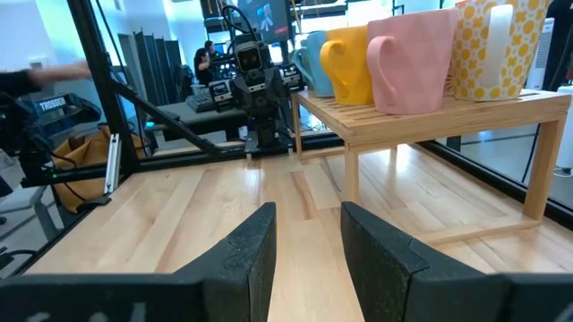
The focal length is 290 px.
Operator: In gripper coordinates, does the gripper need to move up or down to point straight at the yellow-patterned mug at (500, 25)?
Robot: Up
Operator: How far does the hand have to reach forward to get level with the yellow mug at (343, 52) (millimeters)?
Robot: Roughly 296 millimetres
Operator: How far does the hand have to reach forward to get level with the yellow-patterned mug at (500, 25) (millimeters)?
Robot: Roughly 209 millimetres
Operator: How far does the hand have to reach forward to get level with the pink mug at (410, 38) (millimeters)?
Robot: Roughly 208 millimetres
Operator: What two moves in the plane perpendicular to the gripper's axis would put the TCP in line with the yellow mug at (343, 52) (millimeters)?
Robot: 61 millimetres right, then 58 millimetres up
